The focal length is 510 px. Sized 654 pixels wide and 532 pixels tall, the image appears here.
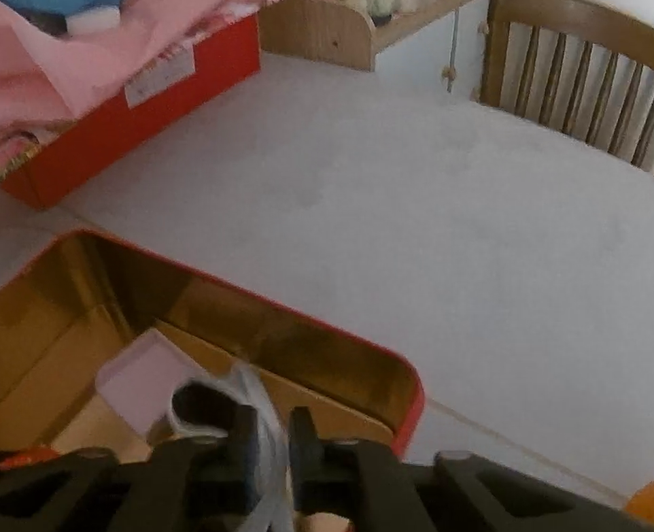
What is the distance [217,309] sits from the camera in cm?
21.6

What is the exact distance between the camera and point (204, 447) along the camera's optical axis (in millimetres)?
90

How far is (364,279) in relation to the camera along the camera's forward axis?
289mm

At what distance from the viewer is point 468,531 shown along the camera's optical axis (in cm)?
6.7

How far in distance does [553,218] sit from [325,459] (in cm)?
29.7

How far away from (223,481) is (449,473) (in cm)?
4.0

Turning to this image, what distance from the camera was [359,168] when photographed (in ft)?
1.213

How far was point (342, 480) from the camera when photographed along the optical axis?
8.9 cm

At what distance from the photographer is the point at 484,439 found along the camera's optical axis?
0.217 meters

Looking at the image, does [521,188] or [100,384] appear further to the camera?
[521,188]

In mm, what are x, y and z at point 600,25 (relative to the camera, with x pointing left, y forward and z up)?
(-516, 762, 448)

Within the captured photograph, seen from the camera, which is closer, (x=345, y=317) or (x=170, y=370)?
(x=170, y=370)

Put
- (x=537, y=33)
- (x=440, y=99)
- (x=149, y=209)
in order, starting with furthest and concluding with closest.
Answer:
(x=537, y=33), (x=440, y=99), (x=149, y=209)

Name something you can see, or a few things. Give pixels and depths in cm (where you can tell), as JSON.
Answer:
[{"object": "red box", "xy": [145, 121], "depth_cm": 39.1}, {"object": "sunglasses", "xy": [200, 406]}]

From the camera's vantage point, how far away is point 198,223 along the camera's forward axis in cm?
32.5

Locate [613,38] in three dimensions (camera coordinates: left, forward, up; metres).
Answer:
(-0.540, 0.761, 0.425)

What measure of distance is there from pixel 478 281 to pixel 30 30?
27.8 cm

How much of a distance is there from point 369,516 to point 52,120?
22.7 cm
